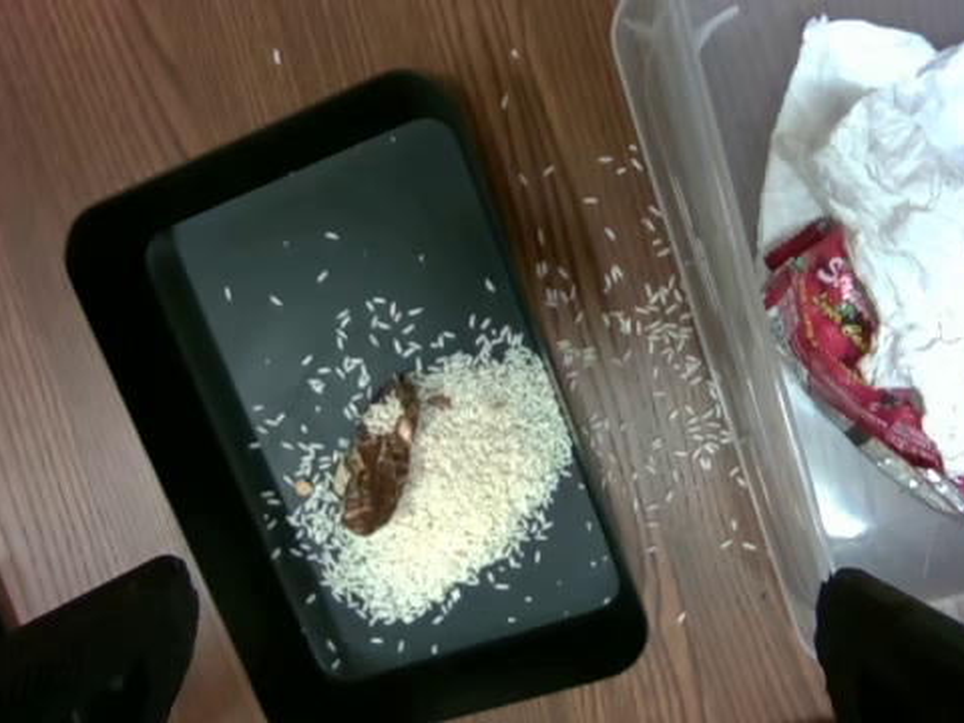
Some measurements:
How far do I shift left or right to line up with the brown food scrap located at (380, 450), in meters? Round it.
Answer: left 0.06 m
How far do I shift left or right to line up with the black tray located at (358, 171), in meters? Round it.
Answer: left 0.07 m
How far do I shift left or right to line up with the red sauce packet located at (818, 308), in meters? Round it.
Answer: right 0.12 m
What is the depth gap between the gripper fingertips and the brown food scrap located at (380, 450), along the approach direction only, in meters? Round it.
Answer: 0.18 m
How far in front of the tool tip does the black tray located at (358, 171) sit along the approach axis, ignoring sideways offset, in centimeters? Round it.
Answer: 23 cm
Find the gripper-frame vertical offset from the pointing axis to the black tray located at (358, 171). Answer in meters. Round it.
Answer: up 0.02 m
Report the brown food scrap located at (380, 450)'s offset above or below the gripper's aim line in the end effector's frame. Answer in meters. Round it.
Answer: down 0.09 m
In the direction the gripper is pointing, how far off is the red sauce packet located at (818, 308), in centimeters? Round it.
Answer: 18 cm
